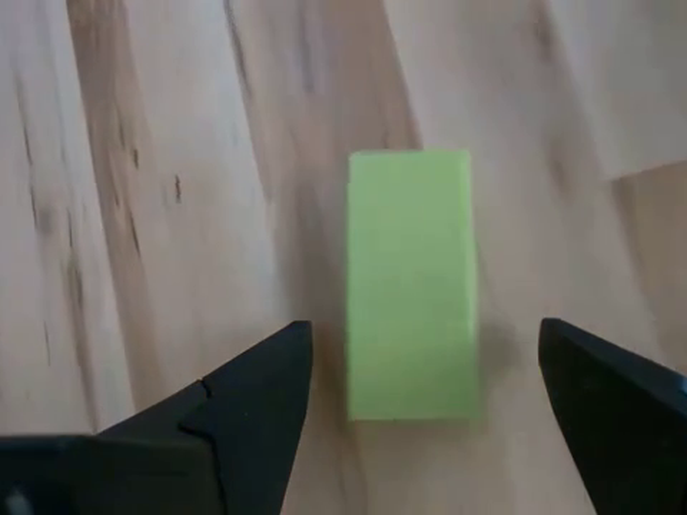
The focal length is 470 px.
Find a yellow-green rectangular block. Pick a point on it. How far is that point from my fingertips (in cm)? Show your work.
Where the fingertips would meet: at (431, 338), depth: about 10.9 cm
Yellow-green rectangular block: at (411, 286), depth: about 10.6 cm
Forward = object depth - fingertip depth = 10.6 - 10.9 = -0.3 cm
Right of the fingertips: about -0.5 cm
Down from the fingertips: about -1.2 cm
Total distance = sqrt(forward^2 + right^2 + down^2) = sqrt((-0.3)^2 + (-0.5)^2 + (-1.2)^2) = 1.3 cm
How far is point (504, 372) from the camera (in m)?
0.117
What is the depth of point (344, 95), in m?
0.128
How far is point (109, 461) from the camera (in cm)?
4.1
